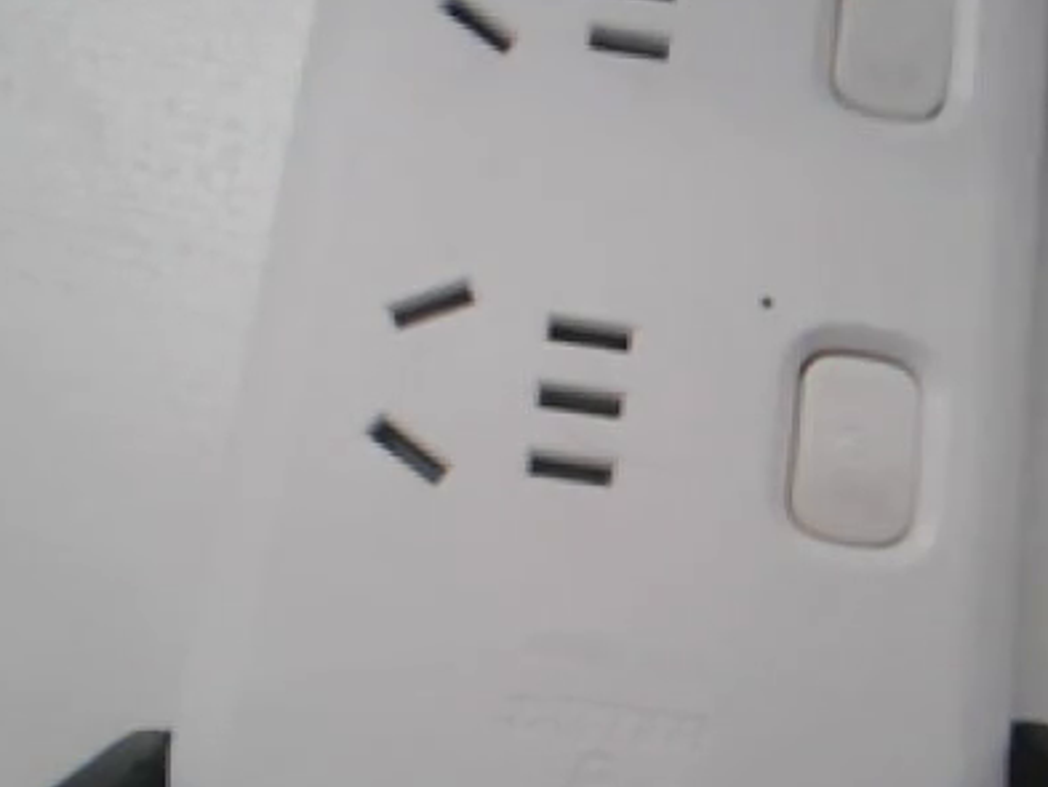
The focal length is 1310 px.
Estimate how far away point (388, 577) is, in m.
0.106
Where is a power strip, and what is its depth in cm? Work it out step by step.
Pixel: (598, 692)
Edge pixels: (237, 450), (1014, 493)
Size in pixels = sqrt((1014 - 237)^2 + (493 - 450)^2) = 778 px
Real size ≈ 6.6 cm
Depth = focal length * real size / size in pixels = 1310 * 6.6 / 778 = 11.1 cm
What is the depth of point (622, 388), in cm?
11.2
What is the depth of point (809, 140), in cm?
11.9
